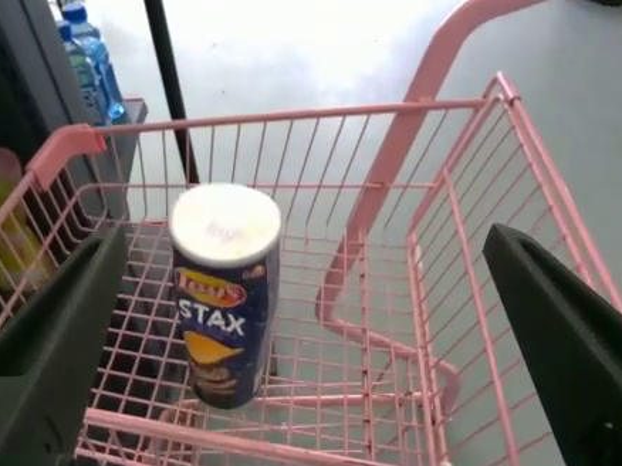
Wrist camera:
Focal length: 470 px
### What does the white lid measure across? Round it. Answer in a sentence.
The breadth of the white lid is about 0.06m.

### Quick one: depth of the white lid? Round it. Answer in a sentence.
The distance from the camera to the white lid is 0.25m.

